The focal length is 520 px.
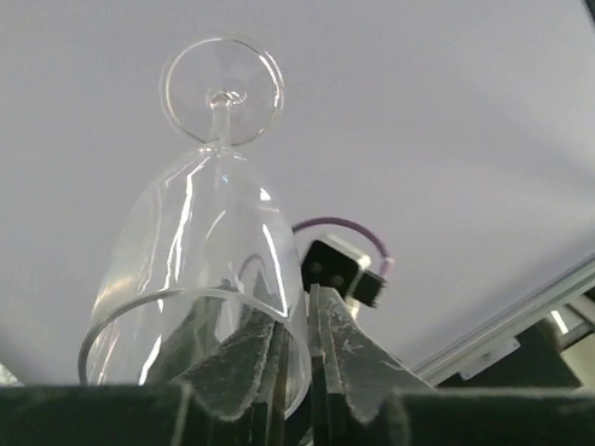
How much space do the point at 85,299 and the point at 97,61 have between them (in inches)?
13.18

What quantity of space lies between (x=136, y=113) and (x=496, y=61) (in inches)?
18.93

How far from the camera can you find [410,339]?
794mm

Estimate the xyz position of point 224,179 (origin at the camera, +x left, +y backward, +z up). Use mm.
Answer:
(22, -158, 13)

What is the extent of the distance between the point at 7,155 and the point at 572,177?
781 mm

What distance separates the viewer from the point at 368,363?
87 millimetres

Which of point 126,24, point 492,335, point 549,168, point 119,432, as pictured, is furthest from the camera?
point 492,335

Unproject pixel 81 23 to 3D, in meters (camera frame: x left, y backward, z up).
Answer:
(0.272, -0.665, 0.252)

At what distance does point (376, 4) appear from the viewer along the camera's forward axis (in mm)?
659

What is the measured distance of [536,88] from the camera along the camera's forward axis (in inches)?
27.19

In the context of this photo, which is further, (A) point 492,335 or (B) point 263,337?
(A) point 492,335

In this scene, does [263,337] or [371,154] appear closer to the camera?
[263,337]

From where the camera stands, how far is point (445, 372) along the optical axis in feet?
2.629

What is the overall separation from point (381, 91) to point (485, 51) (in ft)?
0.474

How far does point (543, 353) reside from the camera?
874mm

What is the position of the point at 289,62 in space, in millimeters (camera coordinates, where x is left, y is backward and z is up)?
(10, -679, 208)

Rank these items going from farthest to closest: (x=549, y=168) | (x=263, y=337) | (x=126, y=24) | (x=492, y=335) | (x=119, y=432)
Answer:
(x=492, y=335), (x=549, y=168), (x=126, y=24), (x=263, y=337), (x=119, y=432)

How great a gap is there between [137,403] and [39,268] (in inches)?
31.51

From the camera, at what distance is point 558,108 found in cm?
69.9

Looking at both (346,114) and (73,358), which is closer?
(346,114)

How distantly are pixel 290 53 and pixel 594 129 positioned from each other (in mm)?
432

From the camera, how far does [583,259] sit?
76.7cm

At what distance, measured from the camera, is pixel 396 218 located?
2.426ft
